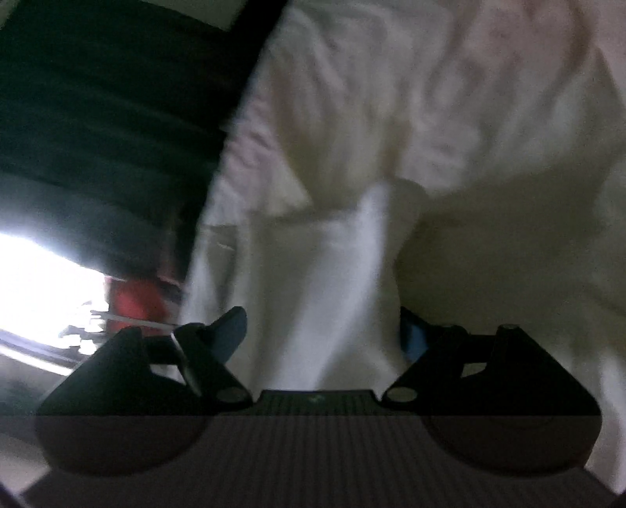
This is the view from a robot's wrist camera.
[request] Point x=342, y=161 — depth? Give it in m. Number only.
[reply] 0.284
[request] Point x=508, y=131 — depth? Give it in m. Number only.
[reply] 0.146
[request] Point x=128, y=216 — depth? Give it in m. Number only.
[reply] 1.272
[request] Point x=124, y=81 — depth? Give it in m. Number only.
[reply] 1.065
